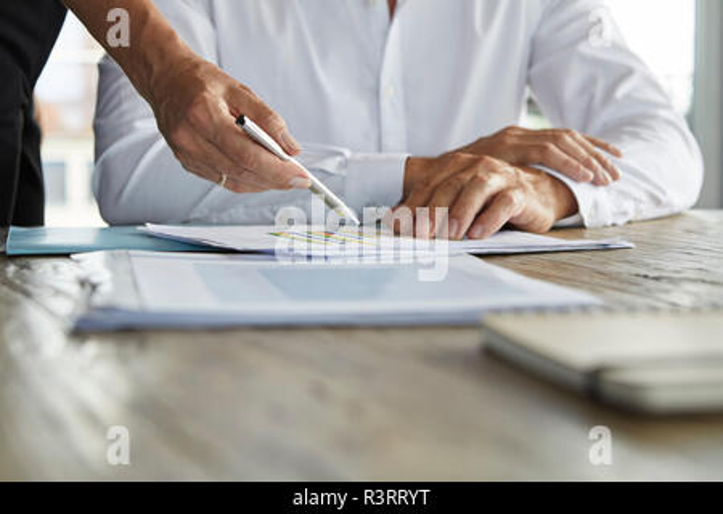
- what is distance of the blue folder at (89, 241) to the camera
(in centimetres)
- Looking through the camera, the blue folder at (89, 241) is about 94.7 centimetres away.
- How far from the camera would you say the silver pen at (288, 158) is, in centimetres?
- The distance between the lens and the silver pen at (288, 158) is 98.8 centimetres.
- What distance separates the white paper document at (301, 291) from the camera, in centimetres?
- The white paper document at (301, 291) sits 71.5 centimetres from the camera.
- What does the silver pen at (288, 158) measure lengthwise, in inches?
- End to end, the silver pen at (288, 158) spans about 5.3 inches.
